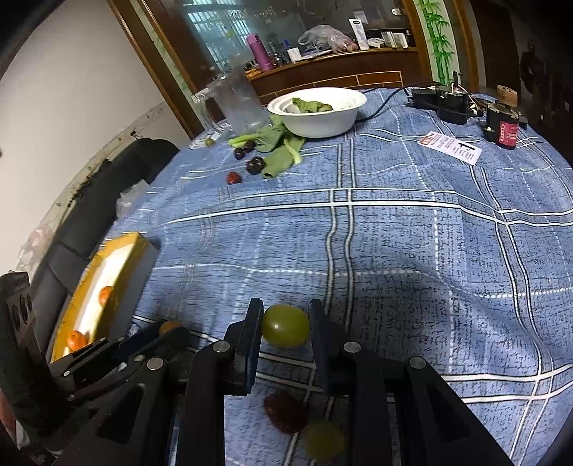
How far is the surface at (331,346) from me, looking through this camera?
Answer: about 80mm
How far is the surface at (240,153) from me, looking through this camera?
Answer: about 358mm
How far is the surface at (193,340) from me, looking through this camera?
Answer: about 167mm
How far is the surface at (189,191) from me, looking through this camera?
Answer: about 349mm
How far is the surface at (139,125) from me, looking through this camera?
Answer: about 1144mm
